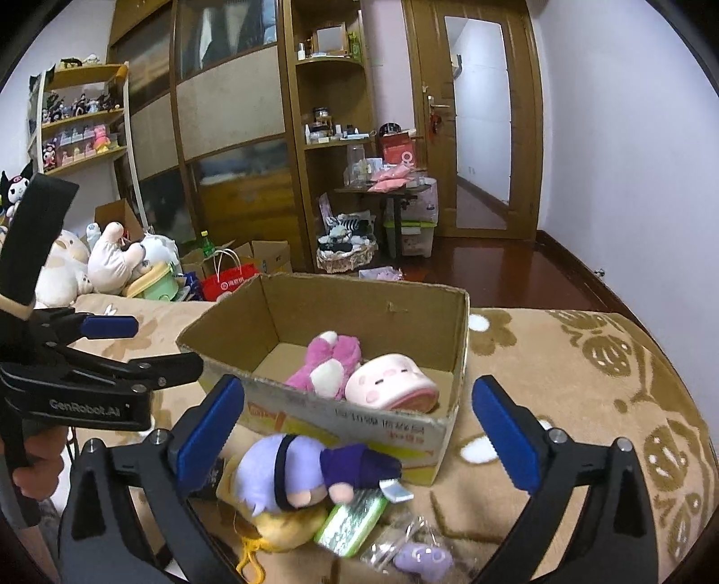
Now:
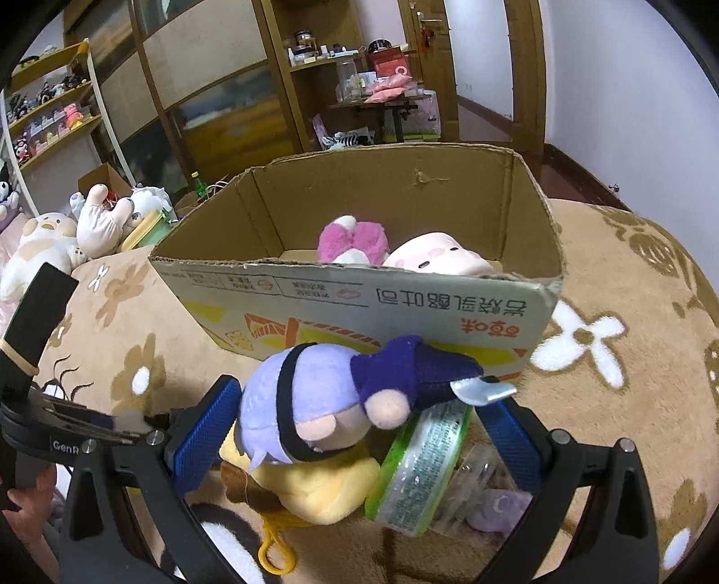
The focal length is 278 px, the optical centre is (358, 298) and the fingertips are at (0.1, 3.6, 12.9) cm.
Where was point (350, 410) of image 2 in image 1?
[319, 488]
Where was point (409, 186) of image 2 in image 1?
[382, 312]
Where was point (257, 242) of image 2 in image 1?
[257, 336]
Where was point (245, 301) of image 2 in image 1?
[250, 394]
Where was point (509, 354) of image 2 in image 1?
[421, 453]
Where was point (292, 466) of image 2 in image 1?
[279, 514]
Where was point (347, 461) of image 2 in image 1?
[309, 511]
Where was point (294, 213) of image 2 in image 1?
[290, 317]
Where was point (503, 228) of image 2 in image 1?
[454, 350]
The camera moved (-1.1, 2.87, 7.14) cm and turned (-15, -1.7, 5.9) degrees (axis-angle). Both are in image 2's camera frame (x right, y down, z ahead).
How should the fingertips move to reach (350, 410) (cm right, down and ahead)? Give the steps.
In image 1: (319, 488)
Lens distortion: too large to triangulate
Estimated depth: about 9.7 cm
Right of the camera: about -0.3 cm
Down from the camera: about 4.2 cm
From the fingertips = (right, down, depth) - fingertips = (-0.3, 4.2, 9.7) - (0.1, 3.6, 12.9) = (-0.4, 0.6, -3.2) cm
Between the fingers? maybe
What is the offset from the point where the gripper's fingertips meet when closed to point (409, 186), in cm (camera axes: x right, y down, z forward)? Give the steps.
In image 1: (382, 312)
Lens distortion: too large to triangulate
Estimated depth: about 21.2 cm
Right of the camera: about 4.2 cm
Down from the camera: about -9.2 cm
From the fingertips = (right, down, depth) - fingertips = (4.2, -9.2, 21.2) - (0.1, 3.6, 12.9) = (4.1, -12.8, 8.3) cm
Between the fingers? no
